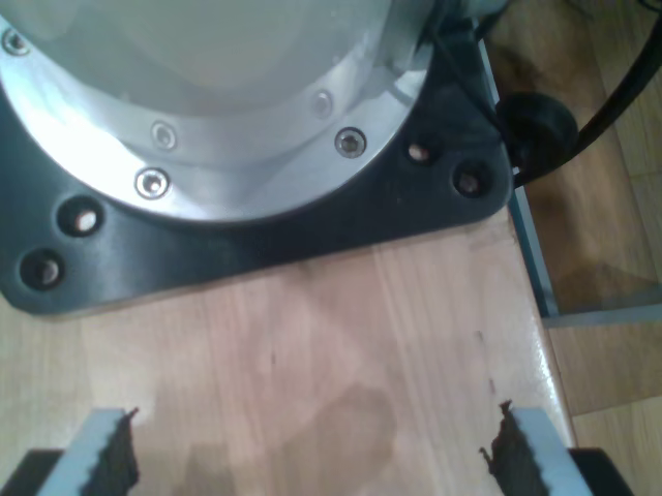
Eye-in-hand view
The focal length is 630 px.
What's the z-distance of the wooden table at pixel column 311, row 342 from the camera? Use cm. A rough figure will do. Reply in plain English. The range from the camera to the wooden table at pixel column 311, row 342 is 18 cm.
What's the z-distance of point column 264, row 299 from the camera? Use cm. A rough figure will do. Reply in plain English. The range from the camera to point column 264, row 299 is 18 cm.
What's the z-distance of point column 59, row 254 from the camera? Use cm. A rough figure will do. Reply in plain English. The range from the camera to point column 59, row 254 is 17 cm.
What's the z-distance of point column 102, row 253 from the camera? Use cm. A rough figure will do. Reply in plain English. The range from the camera to point column 102, row 253 is 17 cm.
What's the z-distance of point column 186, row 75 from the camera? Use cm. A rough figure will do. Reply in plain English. The range from the camera to point column 186, row 75 is 9 cm.
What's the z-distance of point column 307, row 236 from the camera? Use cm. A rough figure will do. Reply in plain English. The range from the camera to point column 307, row 236 is 16 cm.
